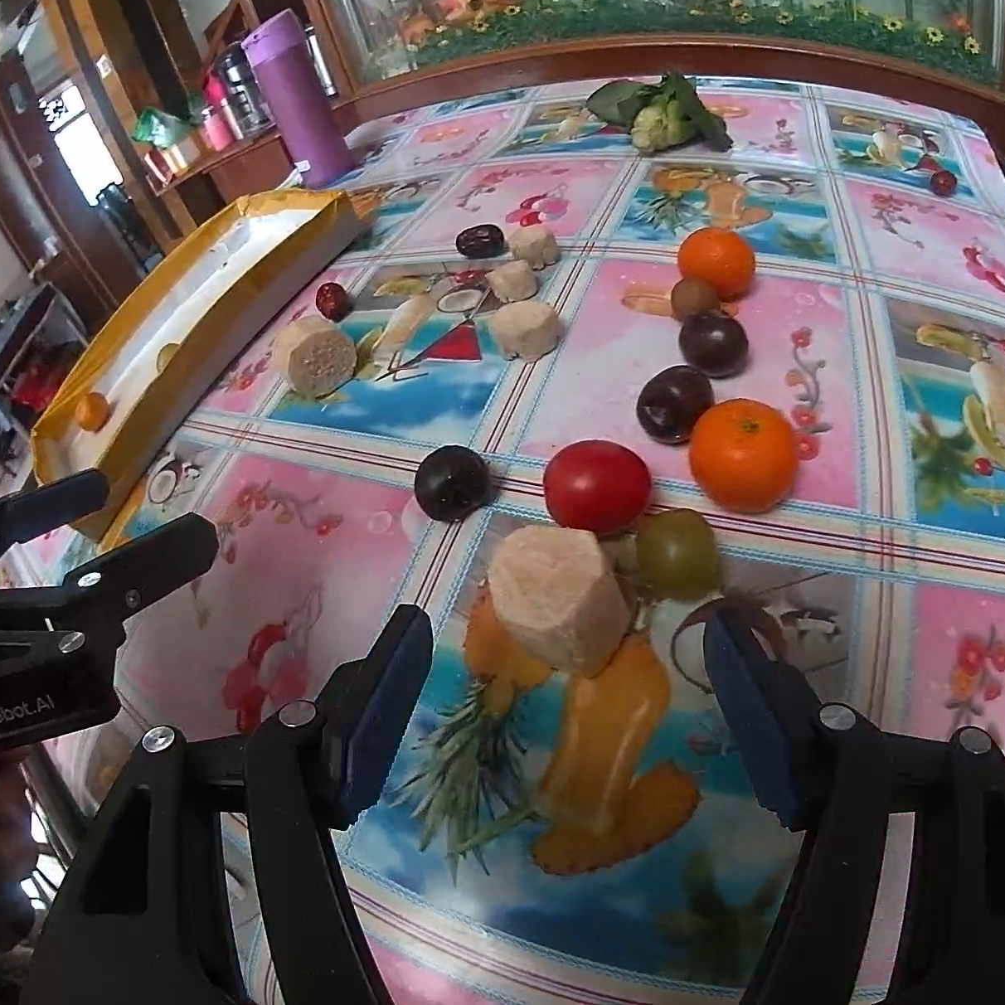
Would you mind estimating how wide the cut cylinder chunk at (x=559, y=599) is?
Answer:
3.0 cm
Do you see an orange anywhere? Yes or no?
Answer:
yes
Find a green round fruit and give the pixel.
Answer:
(x=679, y=550)
